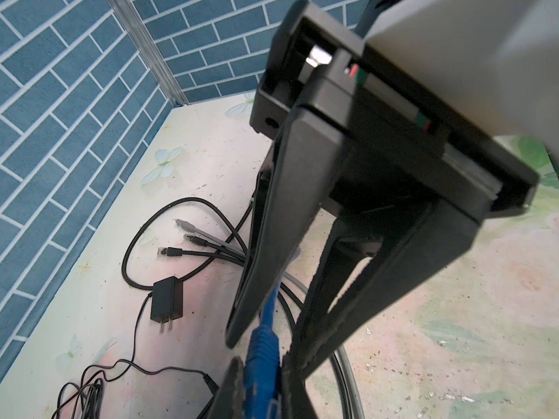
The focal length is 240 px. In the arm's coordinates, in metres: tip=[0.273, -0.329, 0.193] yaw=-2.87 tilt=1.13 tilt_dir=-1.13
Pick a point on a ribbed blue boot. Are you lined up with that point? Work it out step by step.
Ribbed blue boot: at (261, 360)
Going straight down, the gripper lands at: (319, 397)
Offset right in the picture ≈ 0.004 m
Offset up in the picture ≈ 0.001 m
Picture right, in the arm's axes = (cos(yaw), sin(yaw)) = (cos(-2.87), sin(-2.87)) = (-0.963, -0.268)
Picture up, in the arm's axes = (-sin(yaw), cos(yaw)) = (0.268, -0.963)
Move = offset right × picture right + offset up × picture up = 0.004 × (-0.963, -0.268) + 0.001 × (0.268, -0.963) = (-0.004, -0.002) m
Goal = tip + move = (0.273, -0.329) + (-0.004, -0.002) = (0.269, -0.331) m
Length of the move = √((-0.004)² + (-0.002)²) = 0.004 m
Lined up (within 0.02 m)? 0.004 < 0.02, so yes
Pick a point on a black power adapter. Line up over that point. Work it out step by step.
Black power adapter: at (167, 300)
Going straight down, the gripper lands at: (319, 397)
Offset right in the picture ≈ -0.182 m
Offset up in the picture ≈ 0.106 m
Picture right, in the arm's axes = (cos(yaw), sin(yaw)) = (cos(-2.87), sin(-2.87)) = (-0.963, -0.268)
Picture up, in the arm's axes = (-sin(yaw), cos(yaw)) = (0.268, -0.963)
Move = offset right × picture right + offset up × picture up = -0.182 × (-0.963, -0.268) + 0.106 × (0.268, -0.963) = (0.204, -0.053) m
Goal = tip + move = (0.273, -0.329) + (0.204, -0.053) = (0.477, -0.382) m
Length of the move = √(0.204² + (-0.053)²) = 0.211 m
Already lined up (within 0.02 m)? 0.211 ≥ 0.02, so no
